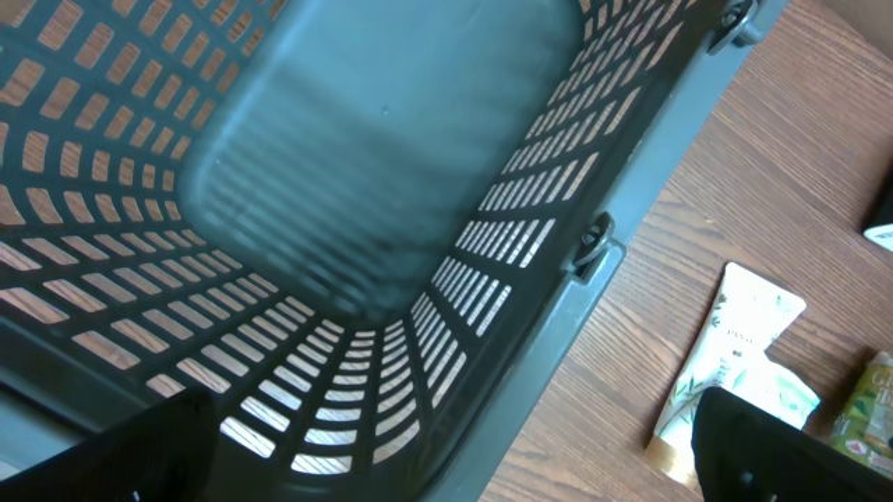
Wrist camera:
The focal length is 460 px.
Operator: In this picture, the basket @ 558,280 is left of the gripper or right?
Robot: Right.
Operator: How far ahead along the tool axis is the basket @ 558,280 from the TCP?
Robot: 4.8 cm.
